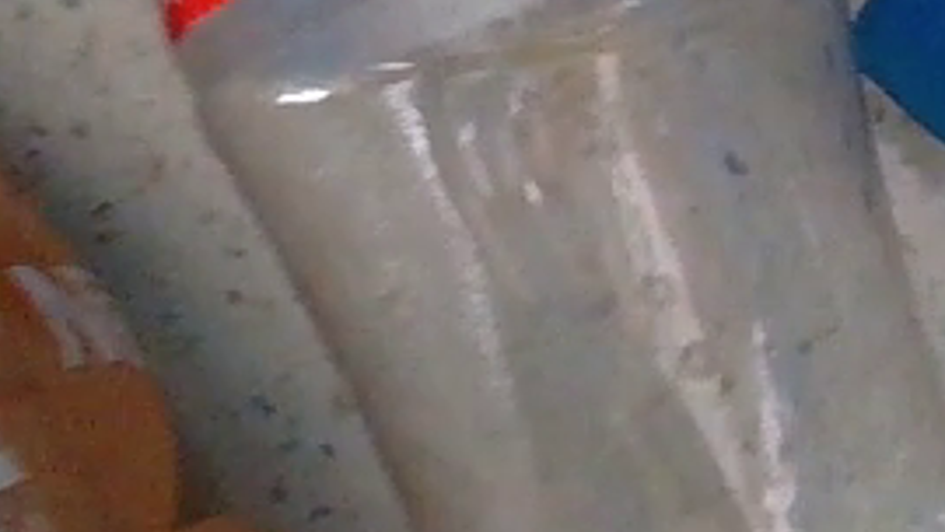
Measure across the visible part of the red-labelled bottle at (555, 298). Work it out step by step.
Real size ≈ 5.0 cm
Edge pixels: (347, 373), (881, 183)
Size in the image = √((881 - 347)² + (373 - 183)²) = 567 px
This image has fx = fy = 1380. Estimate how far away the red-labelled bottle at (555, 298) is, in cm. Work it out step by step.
Depth = focal length × real size / size in the image = 1380 × 5.0 / 567 = 12.2 cm
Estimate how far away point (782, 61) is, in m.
0.11
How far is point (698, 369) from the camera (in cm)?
11.5
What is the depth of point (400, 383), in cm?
12.0
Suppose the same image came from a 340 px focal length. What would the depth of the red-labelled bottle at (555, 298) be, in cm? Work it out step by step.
Depth = focal length × real size / size in the image = 340 × 5.0 / 567 = 3.0 cm
